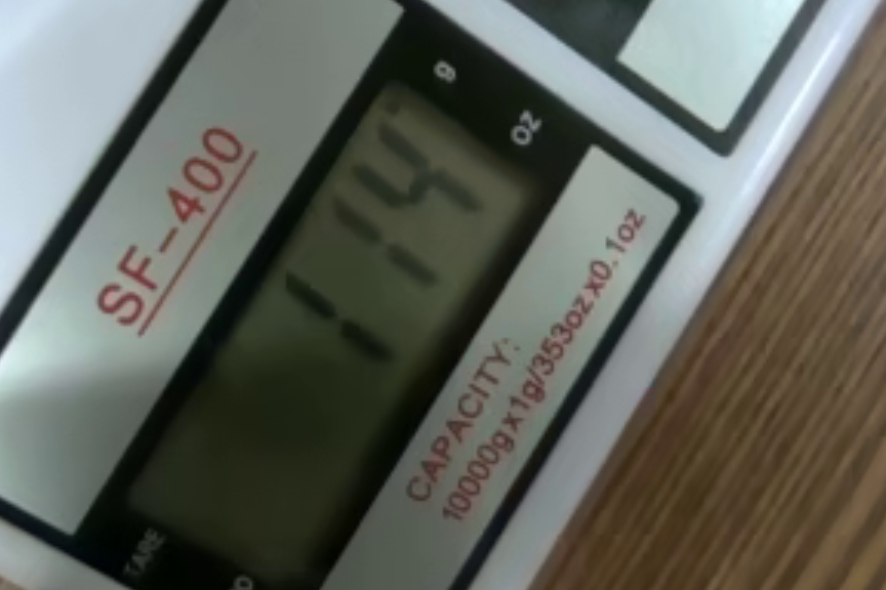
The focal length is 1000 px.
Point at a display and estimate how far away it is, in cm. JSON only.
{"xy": [352, 324], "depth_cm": 10.5}
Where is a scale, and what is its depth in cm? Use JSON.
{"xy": [189, 247], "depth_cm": 10.1}
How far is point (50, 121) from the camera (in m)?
0.097
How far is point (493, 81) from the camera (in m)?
0.106
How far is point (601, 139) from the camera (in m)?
0.108
